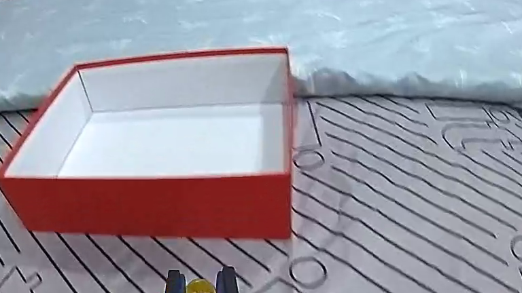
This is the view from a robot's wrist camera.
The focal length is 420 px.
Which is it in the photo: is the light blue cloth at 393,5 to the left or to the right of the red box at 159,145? right
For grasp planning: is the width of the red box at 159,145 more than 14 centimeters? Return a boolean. true
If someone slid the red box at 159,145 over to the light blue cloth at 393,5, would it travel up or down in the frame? up
